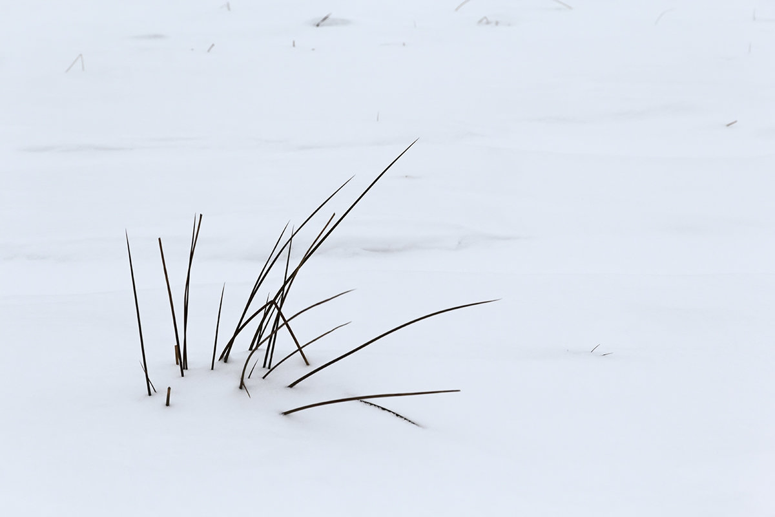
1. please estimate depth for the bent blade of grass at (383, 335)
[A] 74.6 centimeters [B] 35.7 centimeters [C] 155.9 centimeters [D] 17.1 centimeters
A
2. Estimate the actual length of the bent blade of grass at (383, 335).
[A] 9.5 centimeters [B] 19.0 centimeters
B
